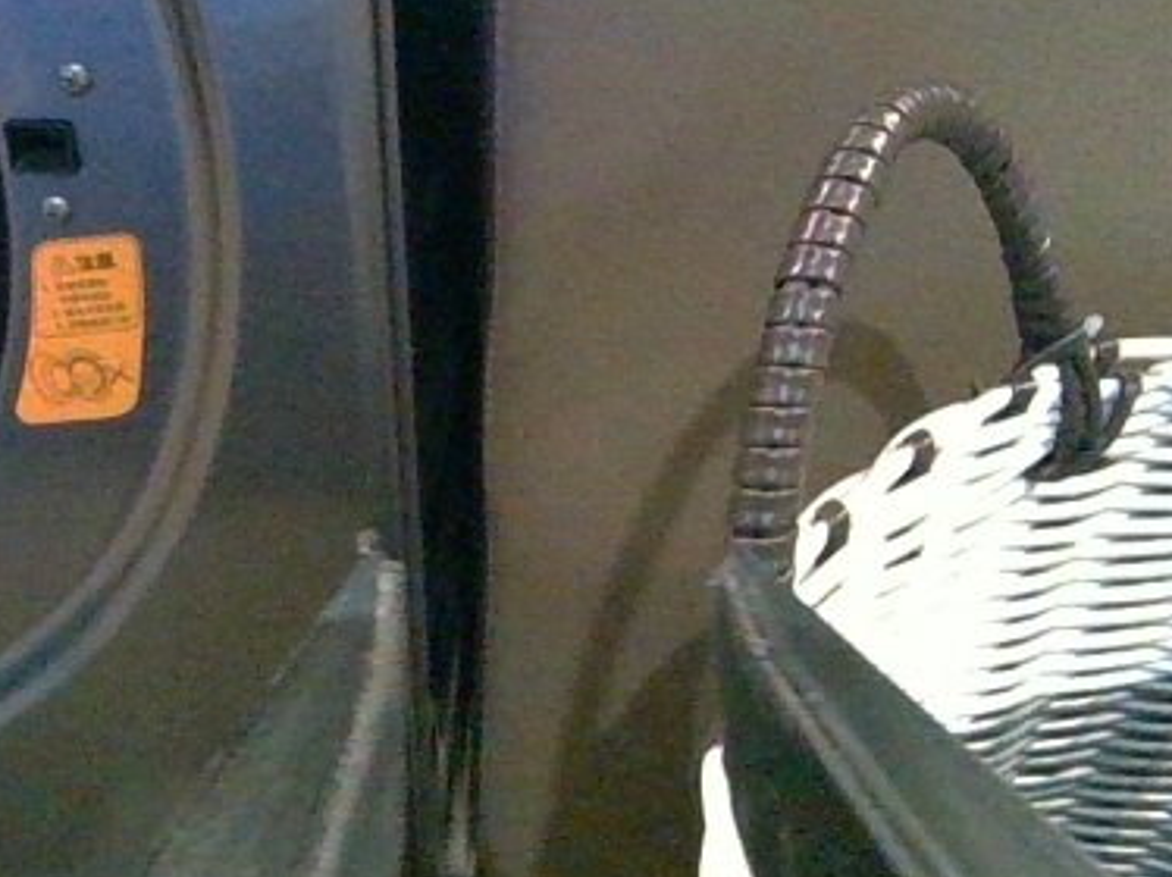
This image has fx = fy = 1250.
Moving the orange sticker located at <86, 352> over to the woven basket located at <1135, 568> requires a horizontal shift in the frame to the right.
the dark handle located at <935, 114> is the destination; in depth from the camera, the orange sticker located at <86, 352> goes closer
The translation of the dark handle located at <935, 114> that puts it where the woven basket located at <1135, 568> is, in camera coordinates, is 9.4 cm right, 10.5 cm down and 9.8 cm forward.
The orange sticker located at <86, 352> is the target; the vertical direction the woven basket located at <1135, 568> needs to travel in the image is up.
